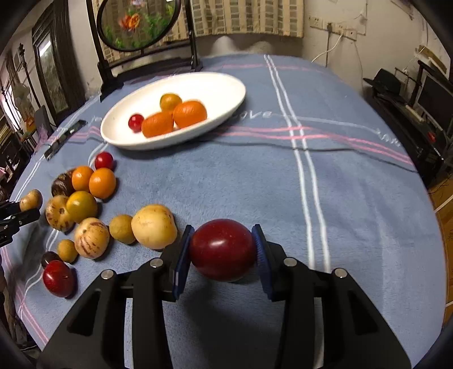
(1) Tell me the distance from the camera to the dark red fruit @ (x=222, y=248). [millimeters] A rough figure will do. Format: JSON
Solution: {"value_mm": 88}
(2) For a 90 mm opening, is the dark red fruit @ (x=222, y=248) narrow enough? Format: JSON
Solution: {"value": true}
